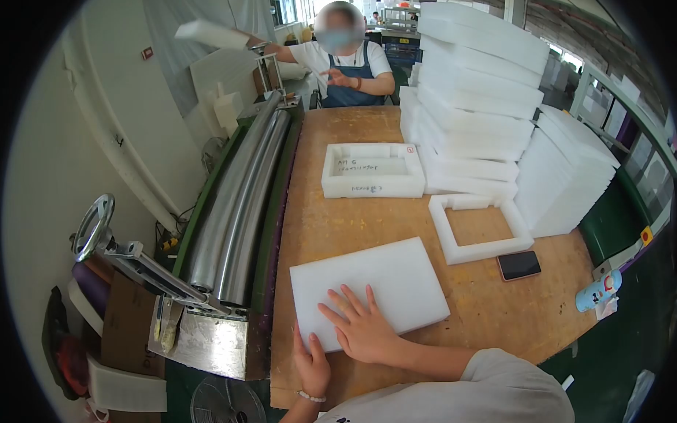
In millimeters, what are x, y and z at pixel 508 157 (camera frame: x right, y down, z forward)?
(500, -172, 511)

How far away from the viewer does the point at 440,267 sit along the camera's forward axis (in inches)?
20.26

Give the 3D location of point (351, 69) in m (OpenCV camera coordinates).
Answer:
(0.058, -0.707, 0.949)

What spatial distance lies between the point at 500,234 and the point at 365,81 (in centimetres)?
89.9

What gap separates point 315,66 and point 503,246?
1.100 meters

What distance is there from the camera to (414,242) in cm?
48.8

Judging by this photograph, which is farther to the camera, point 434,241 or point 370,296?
point 434,241

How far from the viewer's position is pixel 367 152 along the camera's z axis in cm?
73.9

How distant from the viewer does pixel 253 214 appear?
57.4cm

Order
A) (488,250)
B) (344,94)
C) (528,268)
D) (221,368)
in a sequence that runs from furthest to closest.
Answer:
(344,94) → (528,268) → (488,250) → (221,368)

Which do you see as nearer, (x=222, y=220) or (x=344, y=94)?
(x=222, y=220)

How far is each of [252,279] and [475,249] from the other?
550mm

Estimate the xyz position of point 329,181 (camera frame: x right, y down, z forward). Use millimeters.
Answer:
(-27, -87, 648)

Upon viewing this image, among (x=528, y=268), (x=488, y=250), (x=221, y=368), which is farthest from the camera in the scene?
(x=528, y=268)

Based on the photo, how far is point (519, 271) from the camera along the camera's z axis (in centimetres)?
71.8

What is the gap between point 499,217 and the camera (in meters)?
0.584

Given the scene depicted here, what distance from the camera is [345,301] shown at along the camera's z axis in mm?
400

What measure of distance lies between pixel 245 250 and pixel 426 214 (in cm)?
49.9

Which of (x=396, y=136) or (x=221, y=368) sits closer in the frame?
(x=221, y=368)

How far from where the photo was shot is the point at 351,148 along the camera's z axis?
2.443ft

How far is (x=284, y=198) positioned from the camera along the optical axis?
0.680 metres

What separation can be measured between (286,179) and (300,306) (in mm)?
436

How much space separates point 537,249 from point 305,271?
662mm
